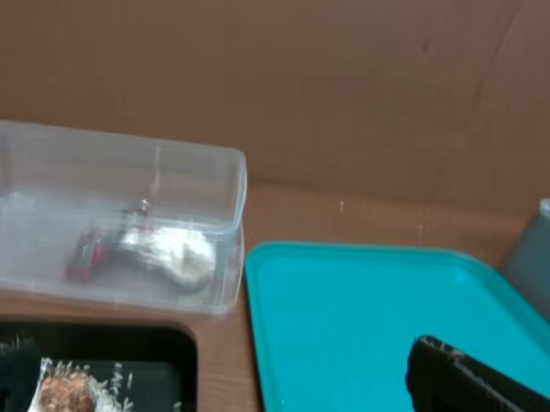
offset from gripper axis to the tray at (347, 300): Right 12.8cm, down 18.9cm.
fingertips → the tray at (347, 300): 34.3cm.
